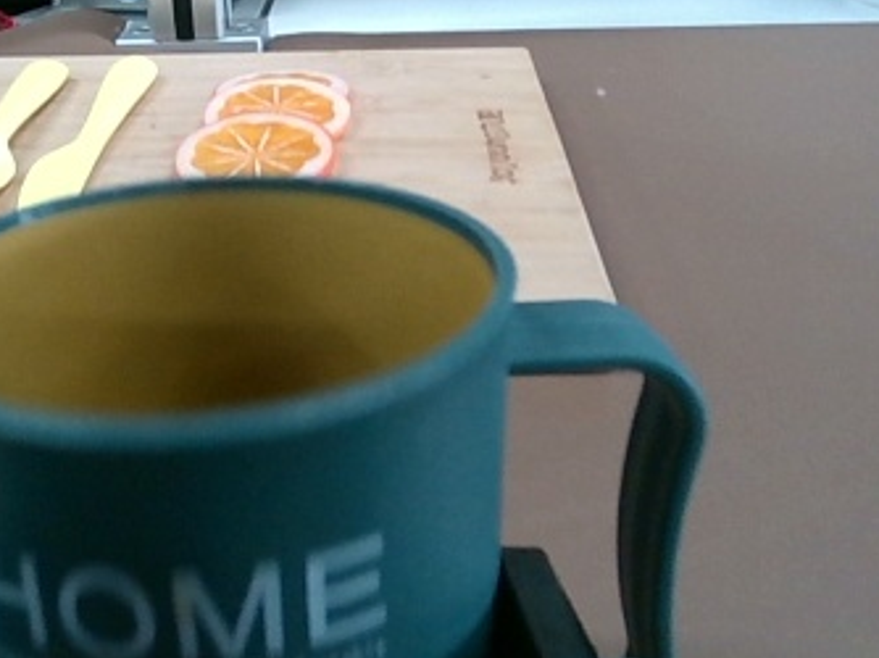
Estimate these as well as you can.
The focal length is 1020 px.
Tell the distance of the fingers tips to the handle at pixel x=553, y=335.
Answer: 7.5 cm
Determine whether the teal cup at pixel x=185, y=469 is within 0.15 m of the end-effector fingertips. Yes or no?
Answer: Yes
